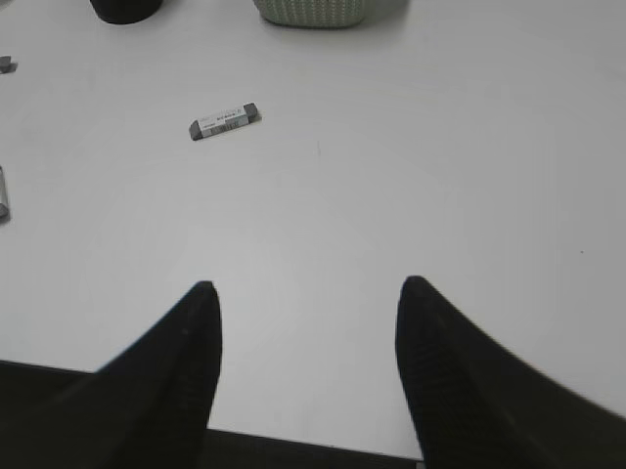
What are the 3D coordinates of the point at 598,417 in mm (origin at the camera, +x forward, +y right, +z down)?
(65, 38, 27)

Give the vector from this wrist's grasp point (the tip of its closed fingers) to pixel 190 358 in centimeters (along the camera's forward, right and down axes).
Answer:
(-2.7, -2.3, 0.2)

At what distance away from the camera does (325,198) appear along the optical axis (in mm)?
398

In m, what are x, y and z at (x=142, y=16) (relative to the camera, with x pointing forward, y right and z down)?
(0.523, -0.186, -0.217)

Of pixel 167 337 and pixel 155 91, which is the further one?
pixel 155 91

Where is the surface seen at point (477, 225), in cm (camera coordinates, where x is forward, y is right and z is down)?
(37.8, 12.8, 0.7)

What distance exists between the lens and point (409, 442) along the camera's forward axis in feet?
0.998

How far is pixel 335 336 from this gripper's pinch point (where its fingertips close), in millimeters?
227

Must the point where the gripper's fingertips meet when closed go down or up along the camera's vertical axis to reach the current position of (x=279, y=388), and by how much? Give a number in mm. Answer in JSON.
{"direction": "down", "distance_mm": 90}

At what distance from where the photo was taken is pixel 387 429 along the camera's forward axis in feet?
1.012

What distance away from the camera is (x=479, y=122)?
0.429 metres

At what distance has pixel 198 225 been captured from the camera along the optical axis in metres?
0.392

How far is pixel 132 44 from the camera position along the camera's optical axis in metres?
0.505

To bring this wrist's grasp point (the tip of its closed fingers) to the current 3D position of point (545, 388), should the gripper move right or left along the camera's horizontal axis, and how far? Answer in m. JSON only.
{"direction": "right", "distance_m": 0.036}

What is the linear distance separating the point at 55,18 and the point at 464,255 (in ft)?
1.638

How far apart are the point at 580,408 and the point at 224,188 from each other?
1.191 ft

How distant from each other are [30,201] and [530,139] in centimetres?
43.1

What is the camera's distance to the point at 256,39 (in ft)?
1.637

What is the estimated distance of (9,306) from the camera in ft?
1.198

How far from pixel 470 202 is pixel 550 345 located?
0.394ft

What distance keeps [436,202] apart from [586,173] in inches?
4.97

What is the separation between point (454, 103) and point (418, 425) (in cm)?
38.3

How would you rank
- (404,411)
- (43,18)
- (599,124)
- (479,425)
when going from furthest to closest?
(43,18) > (599,124) > (404,411) > (479,425)

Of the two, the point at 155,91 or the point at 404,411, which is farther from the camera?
the point at 155,91

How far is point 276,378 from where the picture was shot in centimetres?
32.8

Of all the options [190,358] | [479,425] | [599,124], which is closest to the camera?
[479,425]
